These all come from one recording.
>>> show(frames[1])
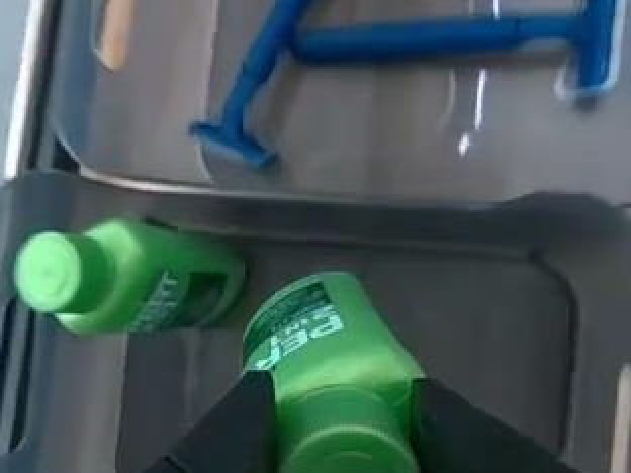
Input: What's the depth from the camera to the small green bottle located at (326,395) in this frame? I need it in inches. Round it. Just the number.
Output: 4
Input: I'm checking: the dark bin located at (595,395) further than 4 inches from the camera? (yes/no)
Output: Yes
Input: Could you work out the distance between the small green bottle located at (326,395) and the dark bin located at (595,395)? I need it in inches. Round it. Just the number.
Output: 6
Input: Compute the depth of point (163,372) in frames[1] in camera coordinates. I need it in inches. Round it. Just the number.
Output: 10
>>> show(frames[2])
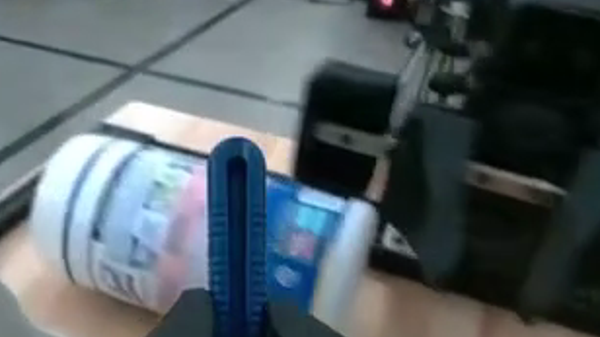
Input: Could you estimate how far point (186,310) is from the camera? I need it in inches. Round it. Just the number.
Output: 4
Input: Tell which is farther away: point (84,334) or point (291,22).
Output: point (291,22)
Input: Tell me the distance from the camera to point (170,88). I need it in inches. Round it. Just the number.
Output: 111
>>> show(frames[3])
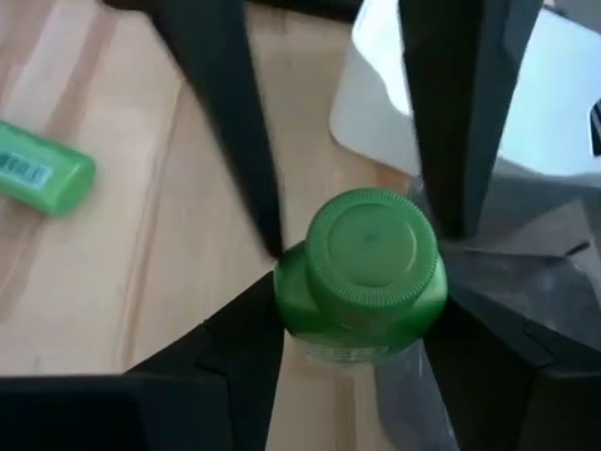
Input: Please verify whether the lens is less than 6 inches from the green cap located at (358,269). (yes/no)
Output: Yes
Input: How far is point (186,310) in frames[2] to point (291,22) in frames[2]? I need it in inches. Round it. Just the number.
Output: 150
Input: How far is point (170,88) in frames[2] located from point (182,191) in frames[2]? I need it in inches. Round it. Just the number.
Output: 99
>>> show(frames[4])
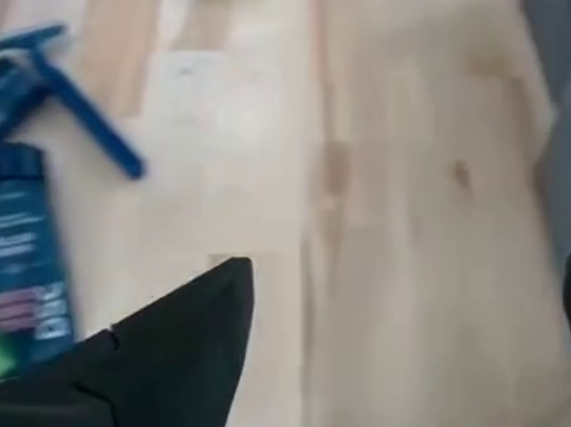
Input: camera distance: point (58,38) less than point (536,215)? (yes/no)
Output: No
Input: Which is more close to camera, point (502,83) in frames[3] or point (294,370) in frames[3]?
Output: point (502,83) in frames[3]
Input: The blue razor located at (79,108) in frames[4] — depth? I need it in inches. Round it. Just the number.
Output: 12
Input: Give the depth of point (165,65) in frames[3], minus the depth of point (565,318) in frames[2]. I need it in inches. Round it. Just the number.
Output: -7
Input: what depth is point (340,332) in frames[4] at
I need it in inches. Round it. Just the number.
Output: 10
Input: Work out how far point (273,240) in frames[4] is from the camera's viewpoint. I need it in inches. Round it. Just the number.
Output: 11
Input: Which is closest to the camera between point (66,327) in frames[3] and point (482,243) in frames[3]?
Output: point (66,327) in frames[3]
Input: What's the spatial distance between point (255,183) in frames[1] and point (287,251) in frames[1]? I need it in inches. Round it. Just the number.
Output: 1
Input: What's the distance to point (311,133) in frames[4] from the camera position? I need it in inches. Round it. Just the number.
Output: 12
